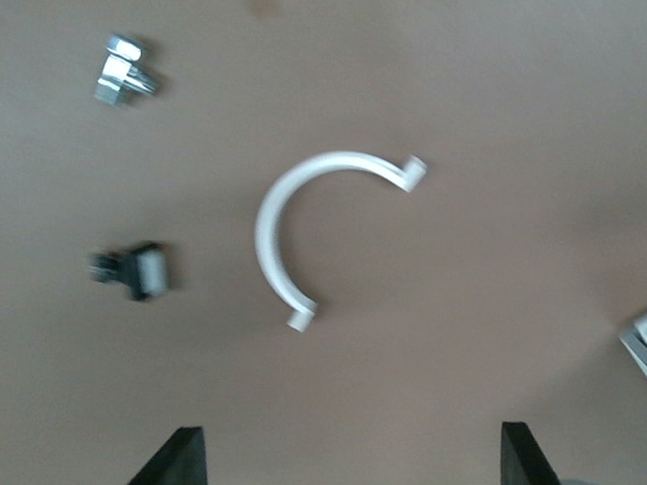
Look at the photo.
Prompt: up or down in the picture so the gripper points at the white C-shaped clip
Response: Up

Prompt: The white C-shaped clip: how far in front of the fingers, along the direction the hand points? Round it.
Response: Approximately 28 cm

